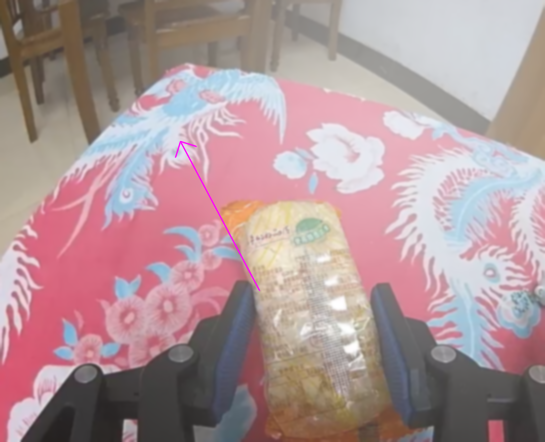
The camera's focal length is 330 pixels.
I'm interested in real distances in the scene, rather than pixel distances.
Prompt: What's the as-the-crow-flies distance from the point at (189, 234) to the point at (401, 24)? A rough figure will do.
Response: approximately 162cm

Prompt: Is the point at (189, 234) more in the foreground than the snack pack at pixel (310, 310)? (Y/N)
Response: N

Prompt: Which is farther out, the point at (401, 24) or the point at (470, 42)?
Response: the point at (401, 24)

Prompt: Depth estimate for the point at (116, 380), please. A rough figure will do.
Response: approximately 7cm

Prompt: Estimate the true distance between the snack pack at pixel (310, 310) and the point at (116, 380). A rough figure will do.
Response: approximately 6cm

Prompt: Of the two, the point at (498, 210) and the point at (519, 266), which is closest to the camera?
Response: the point at (519, 266)

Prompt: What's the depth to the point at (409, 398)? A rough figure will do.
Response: approximately 6cm

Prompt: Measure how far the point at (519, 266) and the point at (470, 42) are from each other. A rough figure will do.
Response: approximately 137cm

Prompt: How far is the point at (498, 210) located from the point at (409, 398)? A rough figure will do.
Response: approximately 20cm

